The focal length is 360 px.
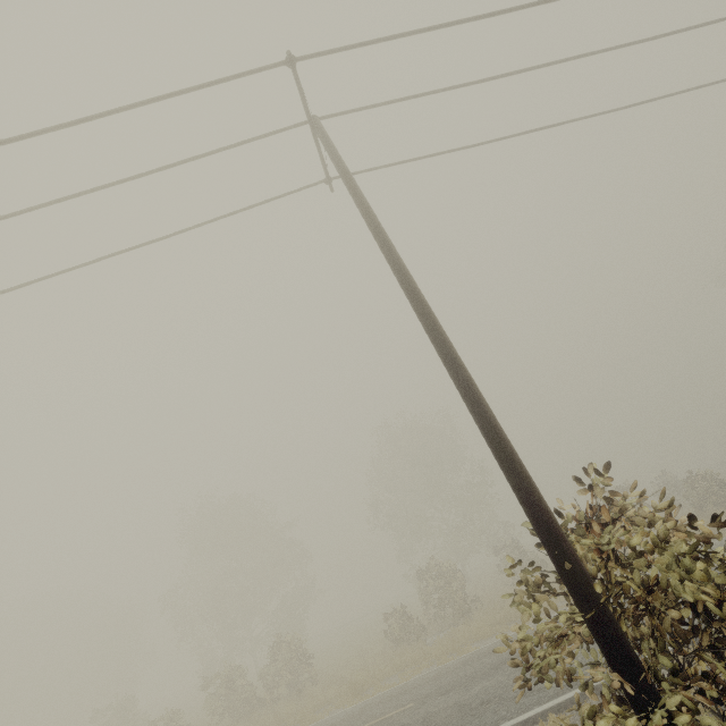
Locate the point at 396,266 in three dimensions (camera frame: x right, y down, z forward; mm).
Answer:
(534, -1549, 5797)

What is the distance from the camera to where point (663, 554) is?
335 centimetres

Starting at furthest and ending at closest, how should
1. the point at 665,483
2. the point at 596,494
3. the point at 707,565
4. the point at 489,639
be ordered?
the point at 665,483 > the point at 489,639 > the point at 596,494 > the point at 707,565

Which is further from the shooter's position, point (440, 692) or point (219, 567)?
point (219, 567)

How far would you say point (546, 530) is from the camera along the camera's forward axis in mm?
3852

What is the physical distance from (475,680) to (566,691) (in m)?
3.42

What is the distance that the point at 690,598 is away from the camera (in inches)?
119

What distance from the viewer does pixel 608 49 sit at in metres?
8.27

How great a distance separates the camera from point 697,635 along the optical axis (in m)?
3.31

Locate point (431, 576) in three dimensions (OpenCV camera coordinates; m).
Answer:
(4.27, 13.30, 22.58)

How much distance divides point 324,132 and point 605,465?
315 inches

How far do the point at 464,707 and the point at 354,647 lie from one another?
23.6 meters

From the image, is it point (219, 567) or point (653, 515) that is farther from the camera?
point (219, 567)

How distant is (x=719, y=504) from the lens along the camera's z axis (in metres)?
20.3

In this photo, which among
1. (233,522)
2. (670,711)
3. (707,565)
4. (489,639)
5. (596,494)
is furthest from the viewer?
(233,522)

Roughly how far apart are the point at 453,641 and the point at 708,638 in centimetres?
1547

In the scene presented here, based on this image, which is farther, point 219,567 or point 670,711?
point 219,567

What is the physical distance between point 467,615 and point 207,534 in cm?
2847
